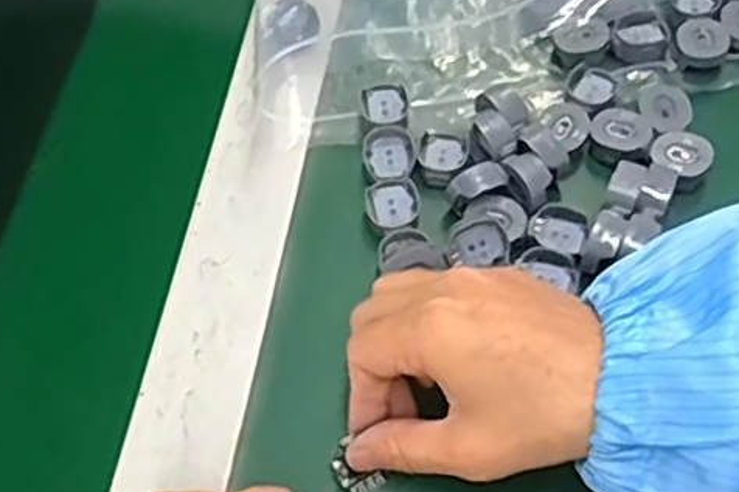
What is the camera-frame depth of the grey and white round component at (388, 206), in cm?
44.1
